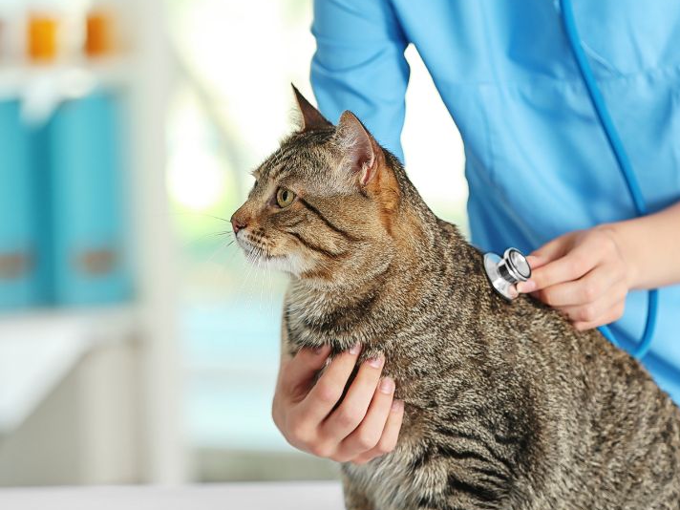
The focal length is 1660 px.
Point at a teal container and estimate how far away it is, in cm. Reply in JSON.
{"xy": [86, 201], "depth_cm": 249.9}
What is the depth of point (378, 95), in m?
1.472
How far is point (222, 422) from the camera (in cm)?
307.3
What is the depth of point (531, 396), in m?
1.296
